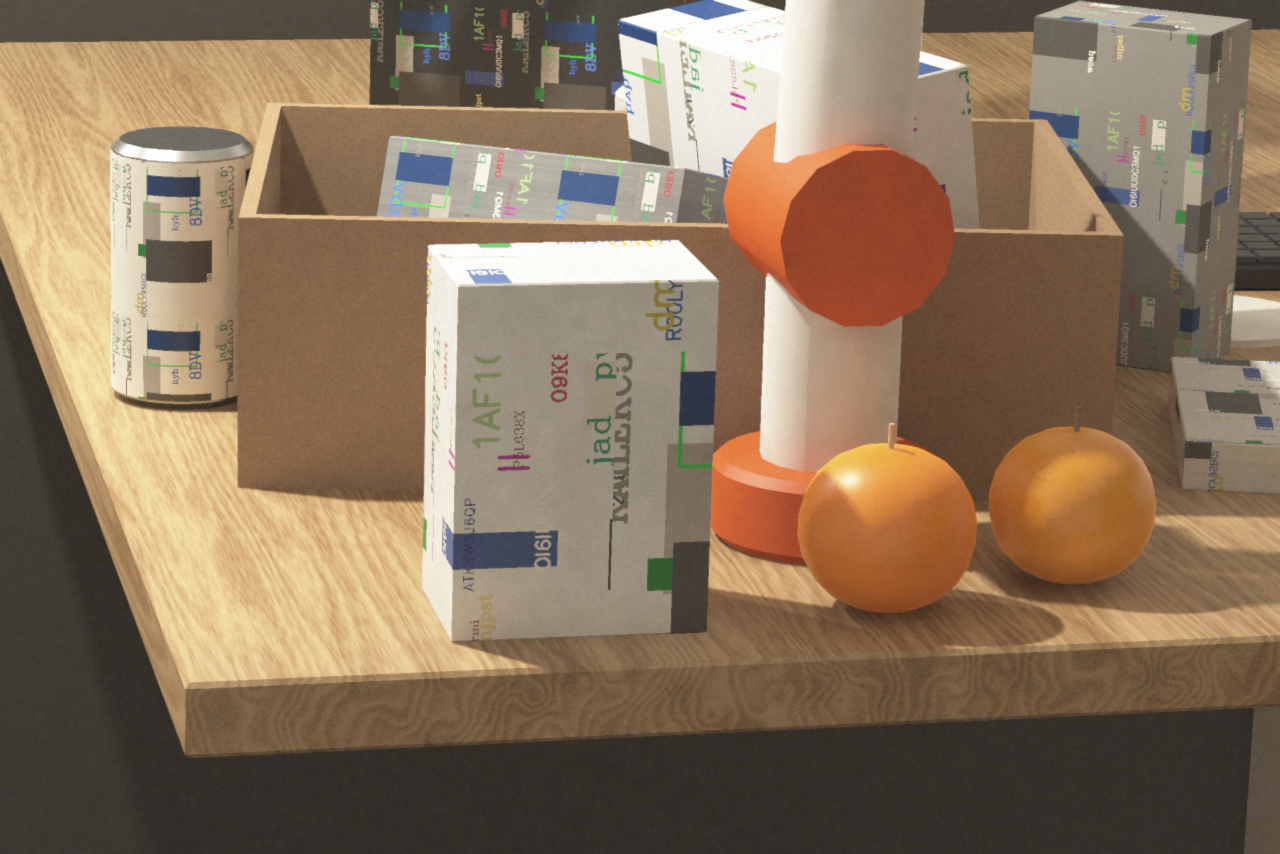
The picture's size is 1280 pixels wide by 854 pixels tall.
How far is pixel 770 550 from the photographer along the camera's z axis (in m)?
1.78

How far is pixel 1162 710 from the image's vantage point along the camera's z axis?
170.6 centimetres

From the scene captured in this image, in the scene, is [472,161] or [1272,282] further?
[1272,282]

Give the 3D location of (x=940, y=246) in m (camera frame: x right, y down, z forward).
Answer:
(0.123, -0.074, 1.764)

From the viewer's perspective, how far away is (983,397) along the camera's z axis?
1.87 m

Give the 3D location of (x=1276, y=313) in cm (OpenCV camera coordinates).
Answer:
(32.9, -5.9, 222.8)

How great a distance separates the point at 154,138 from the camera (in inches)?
78.27

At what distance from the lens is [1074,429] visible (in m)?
1.76

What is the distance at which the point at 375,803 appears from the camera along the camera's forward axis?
3.11 meters

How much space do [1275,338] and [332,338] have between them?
55.5 cm

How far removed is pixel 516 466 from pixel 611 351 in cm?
5.7

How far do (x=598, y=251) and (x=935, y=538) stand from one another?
0.570ft

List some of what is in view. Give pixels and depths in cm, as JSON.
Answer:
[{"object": "can", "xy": [176, 265], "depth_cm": 197.2}]

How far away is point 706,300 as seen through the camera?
1655mm

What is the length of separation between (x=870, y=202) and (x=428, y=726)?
291 millimetres

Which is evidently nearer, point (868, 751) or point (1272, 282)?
point (1272, 282)

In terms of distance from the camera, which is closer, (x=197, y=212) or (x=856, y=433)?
(x=856, y=433)

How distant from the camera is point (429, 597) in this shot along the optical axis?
1717 millimetres
